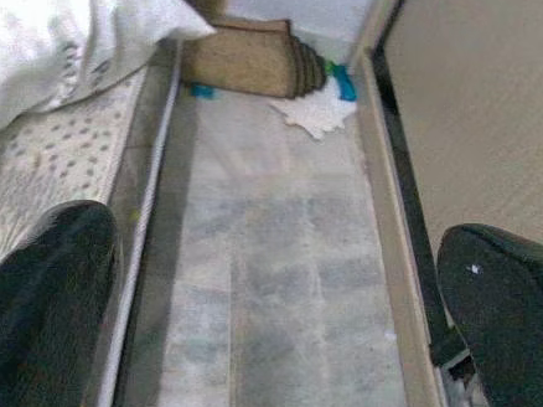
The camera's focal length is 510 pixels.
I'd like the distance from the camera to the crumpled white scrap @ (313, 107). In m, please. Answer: Roughly 1.298 m
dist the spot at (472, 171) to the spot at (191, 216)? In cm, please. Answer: Roughly 51.9 cm
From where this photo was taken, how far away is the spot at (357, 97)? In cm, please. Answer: Roughly 134.8 cm
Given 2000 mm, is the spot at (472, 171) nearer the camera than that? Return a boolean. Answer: True
